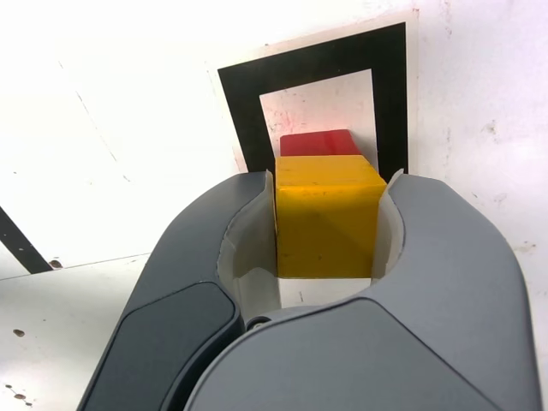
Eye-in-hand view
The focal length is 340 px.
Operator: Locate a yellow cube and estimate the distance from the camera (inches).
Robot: (327,221), 4.3 in
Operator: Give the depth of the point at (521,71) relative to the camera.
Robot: 6.9 in
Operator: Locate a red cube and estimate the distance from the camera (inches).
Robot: (318,143), 7.1 in
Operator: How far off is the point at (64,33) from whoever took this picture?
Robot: 6.5 in
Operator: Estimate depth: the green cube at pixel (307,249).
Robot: not in frame
